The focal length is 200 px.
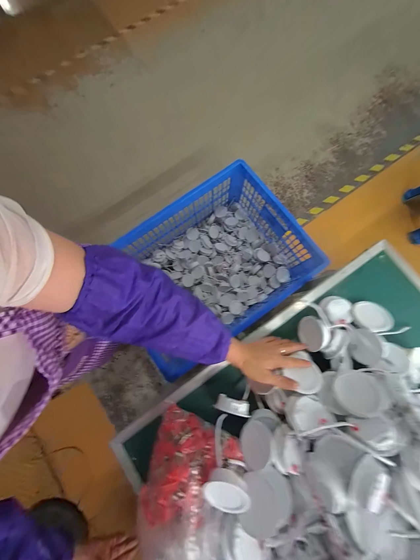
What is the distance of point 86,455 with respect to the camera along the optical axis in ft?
3.640

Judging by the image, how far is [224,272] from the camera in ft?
3.509

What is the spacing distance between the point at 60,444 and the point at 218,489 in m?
1.328

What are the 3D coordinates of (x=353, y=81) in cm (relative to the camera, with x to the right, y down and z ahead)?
(100.3, -138.2, 136.4)

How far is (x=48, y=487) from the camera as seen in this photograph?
1031mm

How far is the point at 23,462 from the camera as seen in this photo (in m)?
1.042

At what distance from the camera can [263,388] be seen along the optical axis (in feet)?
1.303

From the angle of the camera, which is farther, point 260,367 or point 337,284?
point 337,284

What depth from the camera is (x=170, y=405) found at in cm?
42.5

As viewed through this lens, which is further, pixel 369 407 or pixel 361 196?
pixel 361 196

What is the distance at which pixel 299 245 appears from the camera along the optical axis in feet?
2.985

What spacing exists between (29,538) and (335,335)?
0.623 m

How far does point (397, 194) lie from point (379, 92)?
0.735m

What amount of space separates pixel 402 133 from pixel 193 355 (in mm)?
2543

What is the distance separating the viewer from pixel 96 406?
123.3cm

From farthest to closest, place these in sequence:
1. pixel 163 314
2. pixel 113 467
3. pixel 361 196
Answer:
pixel 361 196, pixel 113 467, pixel 163 314

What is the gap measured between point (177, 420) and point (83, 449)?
47.13 inches

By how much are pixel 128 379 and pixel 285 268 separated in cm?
111.8

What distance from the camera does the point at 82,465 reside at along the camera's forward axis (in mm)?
1092

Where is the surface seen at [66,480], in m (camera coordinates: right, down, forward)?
(-0.774, 1.079, 1.053)

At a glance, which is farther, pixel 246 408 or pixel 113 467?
pixel 113 467

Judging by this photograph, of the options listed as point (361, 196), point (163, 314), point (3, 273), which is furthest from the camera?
point (361, 196)

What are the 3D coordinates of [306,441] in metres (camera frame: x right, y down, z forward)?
(0.178, 0.296, 0.358)
